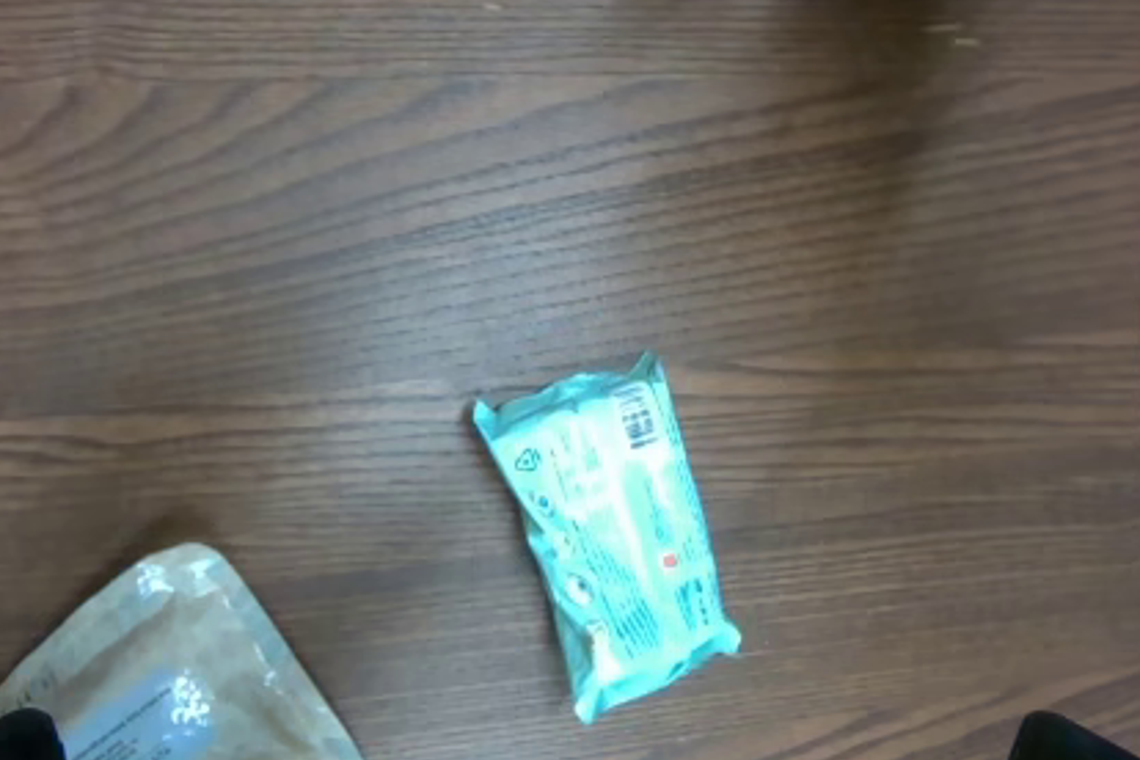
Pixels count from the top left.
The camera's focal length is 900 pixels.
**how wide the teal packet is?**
Measured across, the teal packet comes to 70 millimetres.

